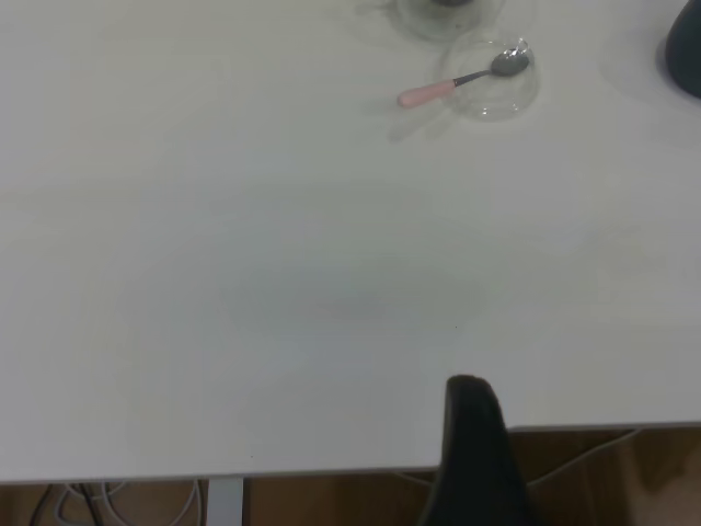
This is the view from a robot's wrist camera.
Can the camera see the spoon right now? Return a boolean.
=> true
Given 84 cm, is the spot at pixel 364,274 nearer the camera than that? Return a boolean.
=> true
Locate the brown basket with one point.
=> brown basket not found
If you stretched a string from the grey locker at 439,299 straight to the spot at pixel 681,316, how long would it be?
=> not in the image
